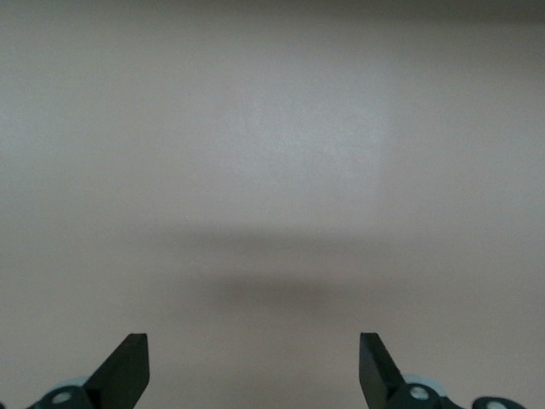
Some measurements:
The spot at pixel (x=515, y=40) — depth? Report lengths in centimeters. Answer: 49.0
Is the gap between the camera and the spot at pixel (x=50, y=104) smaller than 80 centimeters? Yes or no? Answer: Yes
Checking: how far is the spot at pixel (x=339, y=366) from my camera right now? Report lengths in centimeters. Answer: 53.5
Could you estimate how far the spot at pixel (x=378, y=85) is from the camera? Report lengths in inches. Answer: 19.8
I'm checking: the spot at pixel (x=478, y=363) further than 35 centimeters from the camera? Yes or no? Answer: Yes
